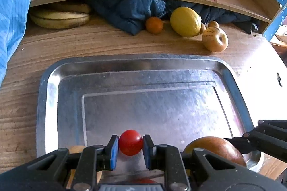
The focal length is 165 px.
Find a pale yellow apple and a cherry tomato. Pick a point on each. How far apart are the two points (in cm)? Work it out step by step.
Pale yellow apple: at (215, 40), depth ≈ 25.4 cm
Cherry tomato: at (130, 145), depth ≈ 14.1 cm
Offset across the image ≈ 21.0 cm
Depth offset = 25.4 - 14.1 = 11.3 cm
Distance = sqrt(offset across the image^2 + depth offset^2) = sqrt(21.0^2 + 11.3^2) = 23.8 cm
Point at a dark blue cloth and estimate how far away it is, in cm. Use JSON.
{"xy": [129, 13], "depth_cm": 26.1}
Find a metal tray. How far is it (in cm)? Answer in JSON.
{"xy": [48, 87], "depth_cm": 18.5}
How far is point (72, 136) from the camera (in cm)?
17.6
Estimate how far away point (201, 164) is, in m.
0.07
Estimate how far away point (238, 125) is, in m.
0.21
